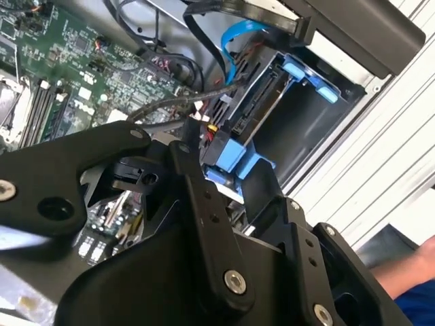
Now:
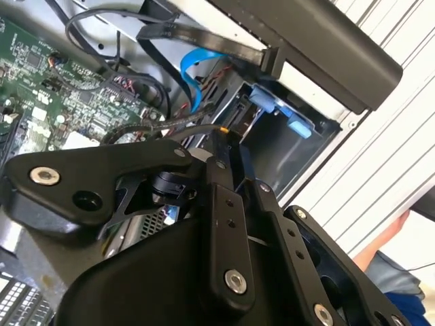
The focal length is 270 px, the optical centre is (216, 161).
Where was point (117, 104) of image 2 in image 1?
[154, 83]
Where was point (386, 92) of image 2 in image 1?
[409, 57]
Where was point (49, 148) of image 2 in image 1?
[93, 125]
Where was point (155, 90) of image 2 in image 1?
[188, 70]
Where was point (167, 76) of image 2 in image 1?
[201, 55]
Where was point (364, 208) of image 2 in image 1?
[387, 185]
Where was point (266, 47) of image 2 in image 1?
[299, 17]
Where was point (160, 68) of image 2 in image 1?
[195, 47]
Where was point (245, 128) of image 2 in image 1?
[277, 95]
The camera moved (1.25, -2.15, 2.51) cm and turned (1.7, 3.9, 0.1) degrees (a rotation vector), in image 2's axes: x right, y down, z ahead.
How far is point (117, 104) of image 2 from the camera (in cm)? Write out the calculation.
In image 1: (154, 83)
Lens distortion: small
Without the rotation = (154, 83) rotated by (-1.7, -3.9, -0.1) degrees = (135, 90)
Disparity in x = 135 - 117 = 18 px
Pixels from centre = 135 - 216 = -81 px
Depth = (focal length * move right - pixels from centre * move ahead) / disparity = (270 * 1.25 - (-81) * 2.51) / 18 = (337.5 - (-203.31)) / 18 = 540.81 / 18 = 30.0 cm
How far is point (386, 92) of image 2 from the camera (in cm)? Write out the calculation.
In image 1: (409, 57)
Lens distortion: small
Without the rotation = (409, 57) rotated by (-1.7, -3.9, -0.1) degrees = (380, 70)
Disparity in y = 70 - 92 = -22 px
Pixels from centre = 70 - 161 = -91 px
Depth = (focal length * move down - pixels from centre * move ahead) / disparity = (270 * (-2.15) - (-91) * 2.51) / (-22) = (-580.5 - (-228.41)) / (-22) = -352.09 / (-22) = 16.0 cm
